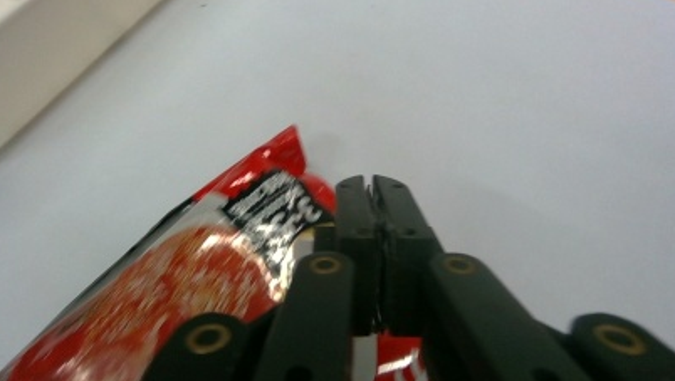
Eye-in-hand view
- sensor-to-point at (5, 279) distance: 165 mm
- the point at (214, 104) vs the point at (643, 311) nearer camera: The point at (643, 311)
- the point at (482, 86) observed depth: 191 mm
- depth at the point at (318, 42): 206 mm
